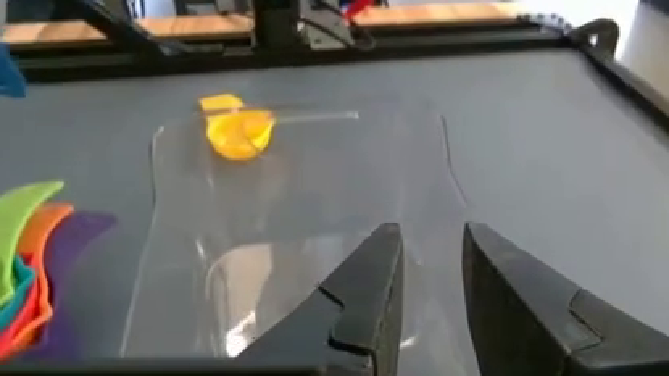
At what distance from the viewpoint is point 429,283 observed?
332 mm

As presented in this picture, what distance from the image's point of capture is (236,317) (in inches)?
12.50

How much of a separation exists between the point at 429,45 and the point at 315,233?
0.328 metres

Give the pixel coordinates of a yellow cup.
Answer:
(237, 131)

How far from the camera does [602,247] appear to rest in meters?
0.352

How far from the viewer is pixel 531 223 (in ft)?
1.228

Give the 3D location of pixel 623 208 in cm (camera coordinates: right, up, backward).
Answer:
(22.3, -1.7, -38.4)

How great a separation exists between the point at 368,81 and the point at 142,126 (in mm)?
225

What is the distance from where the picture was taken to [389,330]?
7.4cm

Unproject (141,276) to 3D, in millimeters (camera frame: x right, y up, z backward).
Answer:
(-119, -55, -345)

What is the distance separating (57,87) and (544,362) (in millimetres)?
592

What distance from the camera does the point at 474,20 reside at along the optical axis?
2.132 ft

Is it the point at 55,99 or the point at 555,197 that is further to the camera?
the point at 55,99

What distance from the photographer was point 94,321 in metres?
0.321

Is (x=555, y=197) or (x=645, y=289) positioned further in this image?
(x=555, y=197)

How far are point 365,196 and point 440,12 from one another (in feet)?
1.338

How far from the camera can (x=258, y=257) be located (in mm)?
356

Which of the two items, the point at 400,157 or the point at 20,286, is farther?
the point at 400,157
